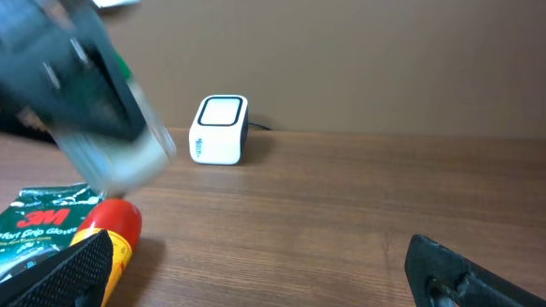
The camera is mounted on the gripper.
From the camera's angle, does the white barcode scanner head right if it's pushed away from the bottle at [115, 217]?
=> Yes.
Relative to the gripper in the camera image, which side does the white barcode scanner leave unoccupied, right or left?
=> Right.
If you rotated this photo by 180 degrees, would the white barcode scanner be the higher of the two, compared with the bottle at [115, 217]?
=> No.
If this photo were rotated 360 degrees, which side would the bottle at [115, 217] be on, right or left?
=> Left.
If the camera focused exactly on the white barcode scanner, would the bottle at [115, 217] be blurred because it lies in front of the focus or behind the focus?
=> In front of the focus.
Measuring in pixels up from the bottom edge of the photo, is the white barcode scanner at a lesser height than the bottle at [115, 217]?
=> No.
